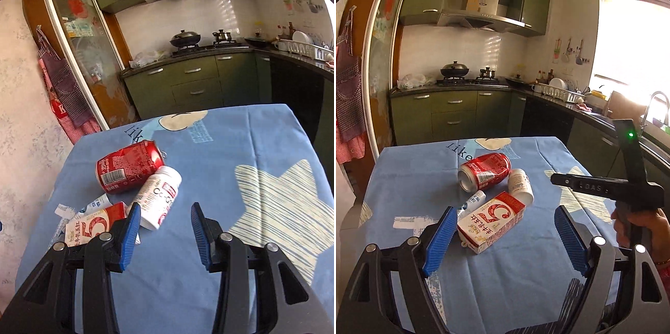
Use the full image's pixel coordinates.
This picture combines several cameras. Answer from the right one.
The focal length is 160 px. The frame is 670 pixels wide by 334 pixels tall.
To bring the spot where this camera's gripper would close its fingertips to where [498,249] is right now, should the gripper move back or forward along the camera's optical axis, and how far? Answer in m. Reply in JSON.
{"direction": "forward", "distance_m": 0.102}

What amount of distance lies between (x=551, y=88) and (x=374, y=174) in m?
1.61

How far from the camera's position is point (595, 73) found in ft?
4.09

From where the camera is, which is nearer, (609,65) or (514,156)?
(514,156)

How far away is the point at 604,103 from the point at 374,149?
188.8cm

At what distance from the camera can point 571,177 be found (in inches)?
8.69

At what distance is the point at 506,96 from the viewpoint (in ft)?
5.36

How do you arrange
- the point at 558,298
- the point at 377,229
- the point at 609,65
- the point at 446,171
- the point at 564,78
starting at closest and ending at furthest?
the point at 558,298, the point at 377,229, the point at 446,171, the point at 609,65, the point at 564,78

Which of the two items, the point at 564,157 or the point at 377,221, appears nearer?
the point at 377,221

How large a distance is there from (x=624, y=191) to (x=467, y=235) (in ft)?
0.70

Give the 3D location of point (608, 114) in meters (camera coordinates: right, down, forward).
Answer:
(0.957, -0.482, 1.146)

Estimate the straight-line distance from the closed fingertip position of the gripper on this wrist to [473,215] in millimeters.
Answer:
127

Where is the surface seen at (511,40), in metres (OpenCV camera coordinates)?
(0.119, -1.794, 1.707)

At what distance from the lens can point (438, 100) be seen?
1.34m

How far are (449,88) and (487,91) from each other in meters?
0.40

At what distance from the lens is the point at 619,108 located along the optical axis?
1.07m

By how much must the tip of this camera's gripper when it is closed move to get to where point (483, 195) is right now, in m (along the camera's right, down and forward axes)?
(-0.036, 0.017, 0.162)

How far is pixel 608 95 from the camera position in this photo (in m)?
1.19

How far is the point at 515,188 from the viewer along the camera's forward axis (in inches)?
11.88

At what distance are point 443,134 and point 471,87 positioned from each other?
0.57 metres

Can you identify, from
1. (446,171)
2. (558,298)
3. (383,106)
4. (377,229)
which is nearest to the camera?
(558,298)

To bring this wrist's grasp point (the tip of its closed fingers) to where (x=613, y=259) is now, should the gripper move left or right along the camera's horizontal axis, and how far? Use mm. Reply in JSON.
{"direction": "right", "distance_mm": 54}

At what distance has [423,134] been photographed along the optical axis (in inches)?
56.97

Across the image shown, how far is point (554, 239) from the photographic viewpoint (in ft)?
0.84

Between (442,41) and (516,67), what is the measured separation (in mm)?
1122

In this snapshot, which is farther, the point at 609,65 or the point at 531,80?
the point at 531,80

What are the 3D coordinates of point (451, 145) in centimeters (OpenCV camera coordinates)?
(-15.3, -6.2, 44.4)
